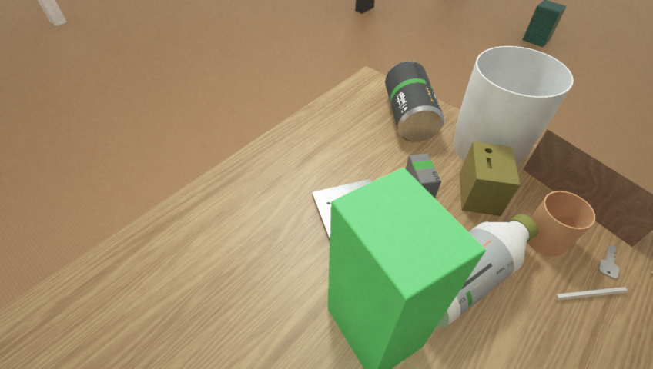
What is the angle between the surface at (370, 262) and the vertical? 0 deg
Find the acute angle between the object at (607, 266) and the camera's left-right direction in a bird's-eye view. 56 deg
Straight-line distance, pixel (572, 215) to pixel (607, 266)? 6.6 cm
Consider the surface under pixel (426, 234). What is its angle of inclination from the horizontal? 0 deg
